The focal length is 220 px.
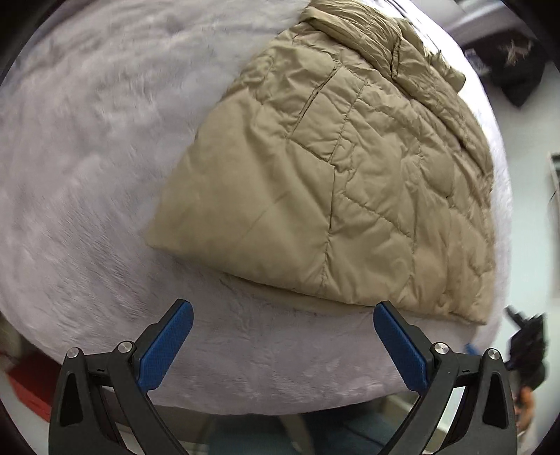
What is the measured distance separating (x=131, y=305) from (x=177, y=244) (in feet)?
0.212

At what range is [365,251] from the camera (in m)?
0.158

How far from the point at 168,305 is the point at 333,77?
0.831ft

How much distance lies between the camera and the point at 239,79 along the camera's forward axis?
0.147m

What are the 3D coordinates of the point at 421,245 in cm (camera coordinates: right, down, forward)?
(14.2, 0.6, 18.6)

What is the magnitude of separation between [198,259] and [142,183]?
0.258ft

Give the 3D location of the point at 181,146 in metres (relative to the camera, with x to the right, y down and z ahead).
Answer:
(-0.079, -0.074, 0.151)

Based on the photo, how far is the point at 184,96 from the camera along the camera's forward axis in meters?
0.153

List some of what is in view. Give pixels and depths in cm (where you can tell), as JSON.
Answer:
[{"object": "lilac bedspread", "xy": [86, 174]}, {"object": "tan quilted puffer coat", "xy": [349, 182], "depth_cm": 15.9}, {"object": "dark jacket", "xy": [513, 63]}]

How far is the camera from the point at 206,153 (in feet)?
0.413

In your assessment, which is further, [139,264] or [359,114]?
[359,114]

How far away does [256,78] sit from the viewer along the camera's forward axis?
0.483 feet

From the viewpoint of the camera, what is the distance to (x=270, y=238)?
133mm

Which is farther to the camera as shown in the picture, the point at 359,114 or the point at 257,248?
the point at 359,114

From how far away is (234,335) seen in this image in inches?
5.82

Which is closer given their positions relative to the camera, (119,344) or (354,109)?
(119,344)

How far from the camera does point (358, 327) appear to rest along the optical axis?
0.182 m
